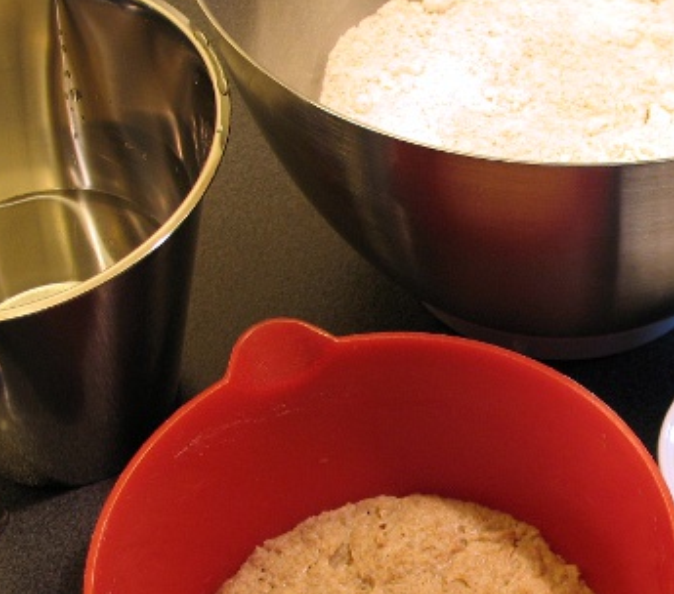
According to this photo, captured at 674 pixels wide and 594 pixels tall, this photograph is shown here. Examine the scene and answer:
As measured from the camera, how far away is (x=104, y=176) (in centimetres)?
82

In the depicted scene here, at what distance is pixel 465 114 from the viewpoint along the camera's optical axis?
739 mm

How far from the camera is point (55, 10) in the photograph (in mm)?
774

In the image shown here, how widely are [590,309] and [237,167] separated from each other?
1.19 feet

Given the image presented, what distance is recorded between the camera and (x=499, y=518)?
0.65m

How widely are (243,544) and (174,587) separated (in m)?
0.06

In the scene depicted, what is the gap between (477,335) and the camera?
2.41 feet

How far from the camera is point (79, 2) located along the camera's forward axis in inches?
29.9

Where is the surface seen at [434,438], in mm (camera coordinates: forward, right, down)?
(646, 53, 77)

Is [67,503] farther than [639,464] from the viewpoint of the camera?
Yes

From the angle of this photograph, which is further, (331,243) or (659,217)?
(331,243)

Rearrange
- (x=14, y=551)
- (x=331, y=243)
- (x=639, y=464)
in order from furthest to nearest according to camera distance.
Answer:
(x=331, y=243)
(x=14, y=551)
(x=639, y=464)

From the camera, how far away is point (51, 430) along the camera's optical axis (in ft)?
2.22

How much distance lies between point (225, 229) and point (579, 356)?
0.28 meters

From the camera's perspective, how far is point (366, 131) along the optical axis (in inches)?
22.4

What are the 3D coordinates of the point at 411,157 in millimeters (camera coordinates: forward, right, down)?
(564, 35, -65)

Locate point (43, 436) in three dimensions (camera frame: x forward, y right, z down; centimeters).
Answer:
(68, -16, 8)

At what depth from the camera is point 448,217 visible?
593 mm

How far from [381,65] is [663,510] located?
1.25 feet

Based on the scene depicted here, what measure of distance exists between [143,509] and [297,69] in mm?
365

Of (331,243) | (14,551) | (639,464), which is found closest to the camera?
(639,464)

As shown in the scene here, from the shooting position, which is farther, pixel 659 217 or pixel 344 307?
pixel 344 307

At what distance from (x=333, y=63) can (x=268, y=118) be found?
20 cm
